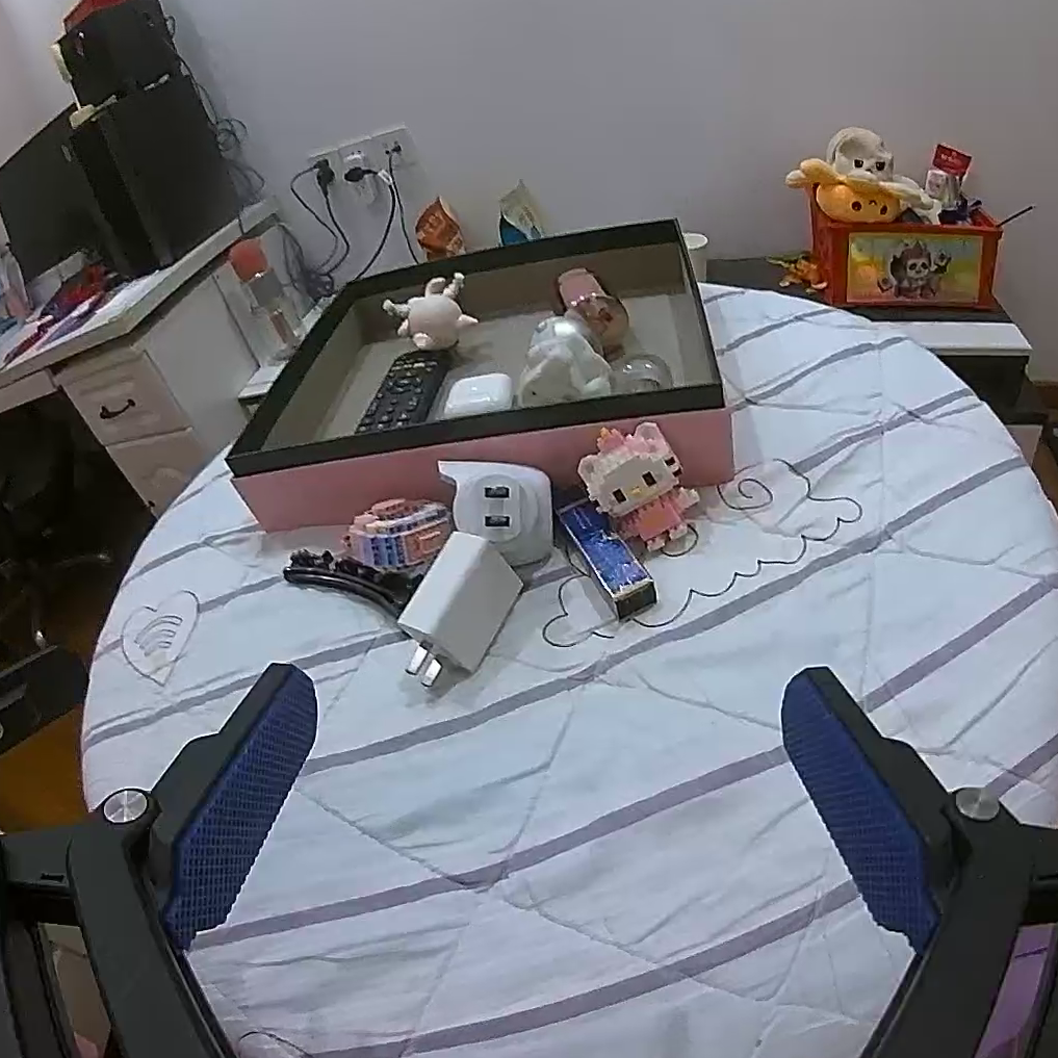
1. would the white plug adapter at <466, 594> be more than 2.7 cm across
Yes.
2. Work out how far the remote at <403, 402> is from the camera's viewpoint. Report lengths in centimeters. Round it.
41 cm or so.
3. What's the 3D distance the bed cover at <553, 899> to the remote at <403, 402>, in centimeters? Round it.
Straight line: 32 cm.
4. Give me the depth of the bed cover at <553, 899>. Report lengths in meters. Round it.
Depth: 0.19 m.
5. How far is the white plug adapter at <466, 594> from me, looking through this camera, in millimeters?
The white plug adapter at <466, 594> sits about 263 mm away.
